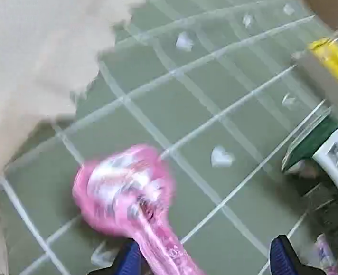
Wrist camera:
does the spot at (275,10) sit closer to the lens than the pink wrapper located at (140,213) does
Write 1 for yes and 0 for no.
0

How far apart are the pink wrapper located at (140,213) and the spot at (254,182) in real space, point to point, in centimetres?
8.5 cm

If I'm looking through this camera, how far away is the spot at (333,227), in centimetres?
17.4 cm

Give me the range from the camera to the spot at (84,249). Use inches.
5.3 in

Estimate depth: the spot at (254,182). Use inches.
7.2 in

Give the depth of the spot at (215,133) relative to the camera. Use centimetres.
19.6 cm

